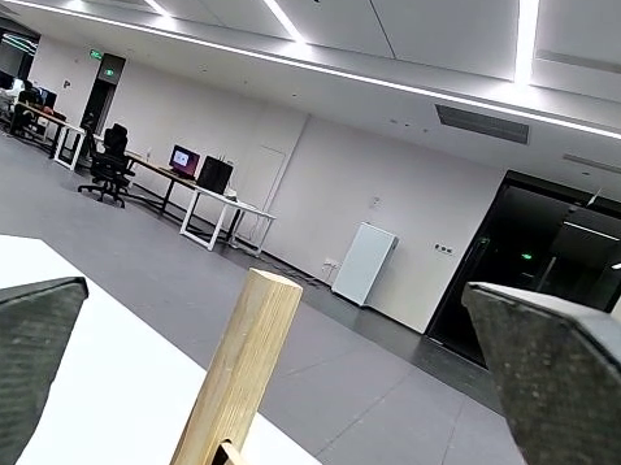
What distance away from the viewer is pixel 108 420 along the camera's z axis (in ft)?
1.20

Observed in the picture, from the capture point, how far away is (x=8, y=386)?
62 mm

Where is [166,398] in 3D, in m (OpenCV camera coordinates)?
(-0.171, 0.197, 0.444)

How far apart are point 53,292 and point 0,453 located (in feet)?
0.10

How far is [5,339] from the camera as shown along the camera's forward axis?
2.44 inches

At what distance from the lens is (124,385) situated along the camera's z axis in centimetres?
43.1

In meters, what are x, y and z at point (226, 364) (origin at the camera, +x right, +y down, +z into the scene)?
(-0.042, 0.066, 0.189)

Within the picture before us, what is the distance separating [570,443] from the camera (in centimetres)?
6.3

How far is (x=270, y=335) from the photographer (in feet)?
0.68

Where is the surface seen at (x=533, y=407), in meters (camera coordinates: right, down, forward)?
(0.040, 0.031, 0.072)

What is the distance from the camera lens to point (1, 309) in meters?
0.06

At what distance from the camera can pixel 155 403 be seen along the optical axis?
0.43 m

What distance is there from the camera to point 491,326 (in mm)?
86
